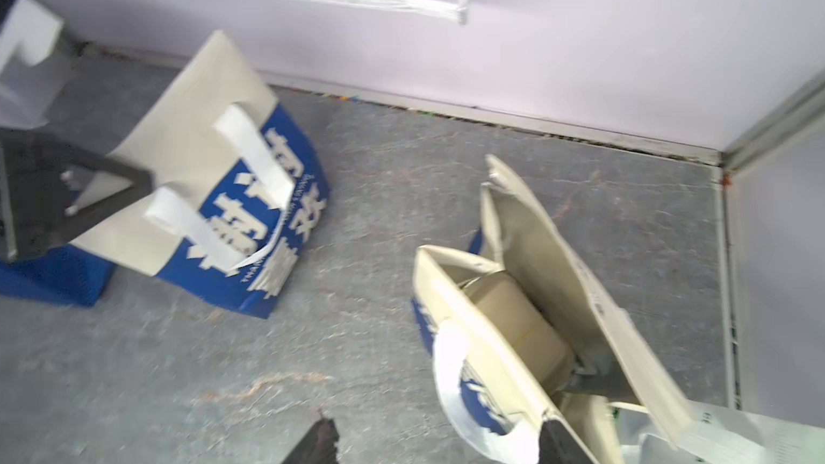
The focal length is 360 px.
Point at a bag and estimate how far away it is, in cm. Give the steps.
Pixel: (217, 235)
Opposite edges: (166, 280), (267, 86)
Apparent size = √((267 − 166)² + (280 − 86)²) = 219 px
Real size ≈ 19.1 cm
Depth = focal length × real size / apparent size = 360 × 19.1 / 219 = 31.4 cm
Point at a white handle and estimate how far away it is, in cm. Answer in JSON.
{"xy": [511, 450], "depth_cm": 29.0}
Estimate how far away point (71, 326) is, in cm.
49.8
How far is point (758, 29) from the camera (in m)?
0.396
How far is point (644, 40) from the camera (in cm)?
43.9
